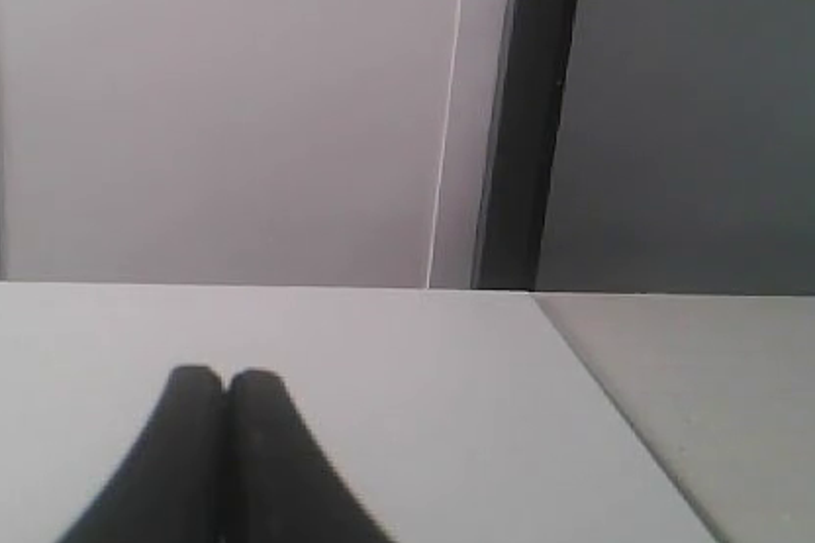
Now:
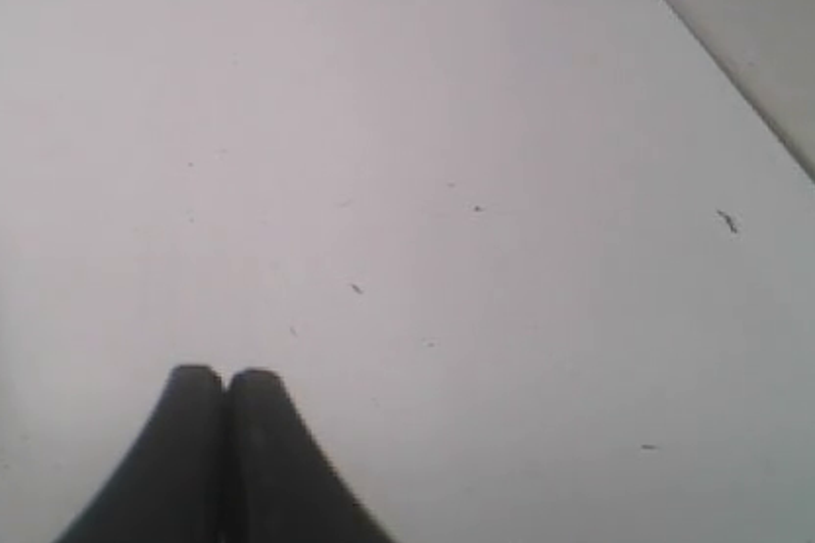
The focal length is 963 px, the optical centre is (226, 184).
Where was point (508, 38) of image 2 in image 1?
[454, 425]
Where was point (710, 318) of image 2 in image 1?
out of view
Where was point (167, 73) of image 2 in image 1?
hidden
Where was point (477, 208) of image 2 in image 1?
out of view
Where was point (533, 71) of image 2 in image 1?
[480, 462]
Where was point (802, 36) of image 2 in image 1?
[724, 417]
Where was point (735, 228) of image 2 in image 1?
out of view
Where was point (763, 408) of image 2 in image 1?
out of view
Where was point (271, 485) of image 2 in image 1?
on the gripper
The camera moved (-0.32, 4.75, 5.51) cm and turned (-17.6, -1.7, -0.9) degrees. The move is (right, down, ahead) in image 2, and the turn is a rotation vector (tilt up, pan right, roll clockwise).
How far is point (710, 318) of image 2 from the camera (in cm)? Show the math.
Match in image 1: out of view, so can't triangulate
Depth by eye ≈ 36.8 cm
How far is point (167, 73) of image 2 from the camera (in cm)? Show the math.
Match in image 1: hidden, so can't triangulate
Depth by eye ≈ 50.6 cm
